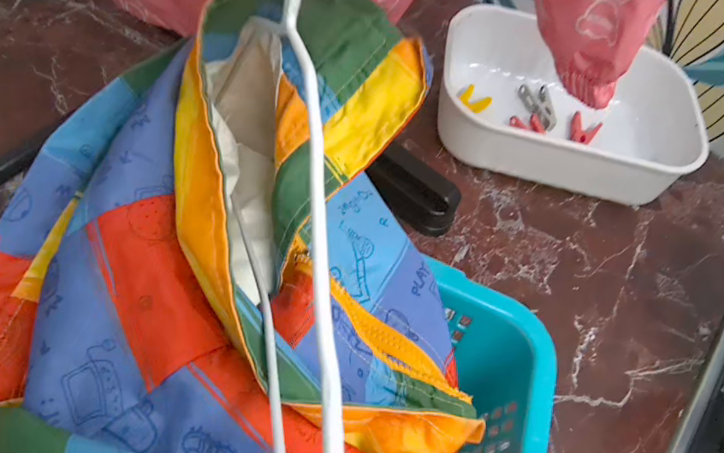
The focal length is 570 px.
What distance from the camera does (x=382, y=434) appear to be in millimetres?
228

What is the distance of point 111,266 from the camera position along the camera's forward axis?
0.23m

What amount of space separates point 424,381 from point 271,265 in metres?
0.10

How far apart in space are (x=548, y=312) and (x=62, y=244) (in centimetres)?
37.5

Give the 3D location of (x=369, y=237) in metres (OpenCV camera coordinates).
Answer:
(0.003, 0.006, 0.329)

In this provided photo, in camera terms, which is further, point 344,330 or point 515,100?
point 515,100

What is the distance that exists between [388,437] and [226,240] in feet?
0.32

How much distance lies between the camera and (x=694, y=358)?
19.17 inches

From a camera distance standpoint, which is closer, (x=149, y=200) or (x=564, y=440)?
(x=149, y=200)

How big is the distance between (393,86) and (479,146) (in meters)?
0.28

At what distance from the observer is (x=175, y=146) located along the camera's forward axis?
25.0cm

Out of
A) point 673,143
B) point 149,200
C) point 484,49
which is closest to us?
point 149,200

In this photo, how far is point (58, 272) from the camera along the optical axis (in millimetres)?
241

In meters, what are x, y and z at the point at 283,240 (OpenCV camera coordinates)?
(-0.033, 0.006, 0.238)

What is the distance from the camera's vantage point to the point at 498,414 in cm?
34.4

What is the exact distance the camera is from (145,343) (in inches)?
8.77

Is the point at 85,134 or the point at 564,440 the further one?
the point at 564,440

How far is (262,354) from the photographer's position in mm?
216

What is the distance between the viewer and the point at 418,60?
0.913 feet

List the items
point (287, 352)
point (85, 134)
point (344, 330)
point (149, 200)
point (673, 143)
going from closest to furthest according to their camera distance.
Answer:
1. point (287, 352)
2. point (149, 200)
3. point (344, 330)
4. point (85, 134)
5. point (673, 143)

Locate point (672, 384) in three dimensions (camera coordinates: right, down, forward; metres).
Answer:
(0.245, 0.118, 0.469)

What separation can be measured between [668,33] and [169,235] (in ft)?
2.09

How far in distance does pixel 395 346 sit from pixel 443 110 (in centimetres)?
29.2
